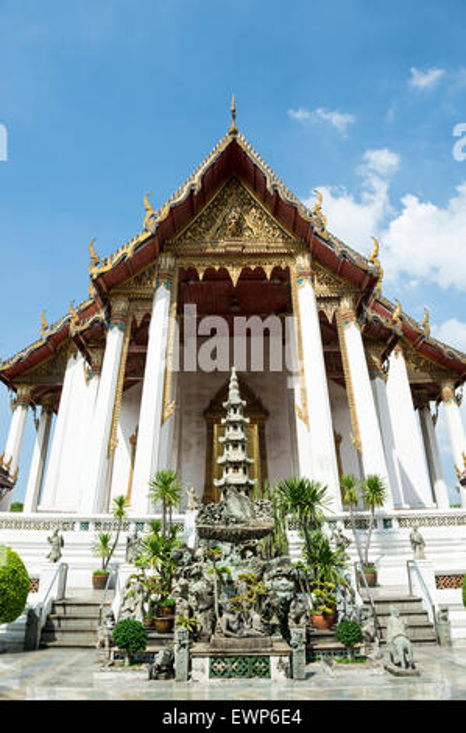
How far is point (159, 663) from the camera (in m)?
4.959
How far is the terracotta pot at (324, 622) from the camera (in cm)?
635.9
